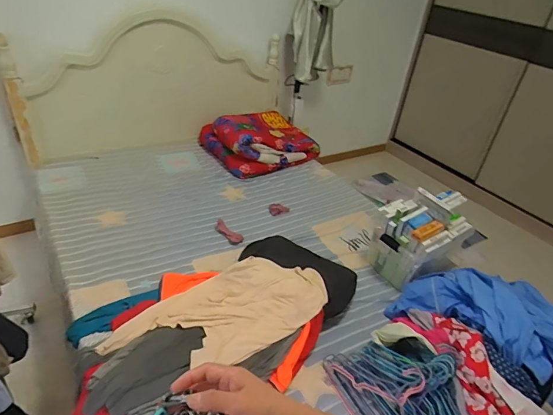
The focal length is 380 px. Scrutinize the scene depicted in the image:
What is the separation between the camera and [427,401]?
1.079m

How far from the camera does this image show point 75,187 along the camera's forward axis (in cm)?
182.5

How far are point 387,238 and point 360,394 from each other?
22.75 inches

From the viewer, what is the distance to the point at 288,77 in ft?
8.047

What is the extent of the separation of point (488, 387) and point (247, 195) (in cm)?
134.4

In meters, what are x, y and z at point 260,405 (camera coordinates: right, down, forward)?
(-0.017, 0.213, 0.410)

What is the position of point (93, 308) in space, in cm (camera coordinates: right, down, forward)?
(-62.2, 34.5, 130.2)

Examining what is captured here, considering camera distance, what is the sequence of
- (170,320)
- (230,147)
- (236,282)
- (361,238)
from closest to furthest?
(170,320)
(236,282)
(361,238)
(230,147)

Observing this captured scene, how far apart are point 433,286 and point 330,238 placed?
532 millimetres

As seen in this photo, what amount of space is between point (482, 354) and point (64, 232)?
1617 millimetres

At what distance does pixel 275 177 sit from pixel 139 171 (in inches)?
29.10

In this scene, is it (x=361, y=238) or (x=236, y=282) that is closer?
(x=236, y=282)

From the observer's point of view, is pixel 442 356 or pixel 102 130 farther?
pixel 102 130

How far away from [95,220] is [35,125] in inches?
24.87

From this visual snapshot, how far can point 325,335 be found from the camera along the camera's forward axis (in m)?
1.342

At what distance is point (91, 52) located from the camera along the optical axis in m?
1.928

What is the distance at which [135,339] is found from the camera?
45.70 inches

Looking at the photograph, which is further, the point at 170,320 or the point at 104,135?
the point at 104,135

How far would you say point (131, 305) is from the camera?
1331 mm

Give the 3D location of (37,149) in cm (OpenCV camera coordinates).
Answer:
(-121.3, -29.2, 194.5)

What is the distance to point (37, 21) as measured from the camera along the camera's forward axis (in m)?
1.739

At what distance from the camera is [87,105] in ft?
6.690

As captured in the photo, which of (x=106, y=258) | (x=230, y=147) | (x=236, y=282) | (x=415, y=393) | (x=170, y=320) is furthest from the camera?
(x=230, y=147)
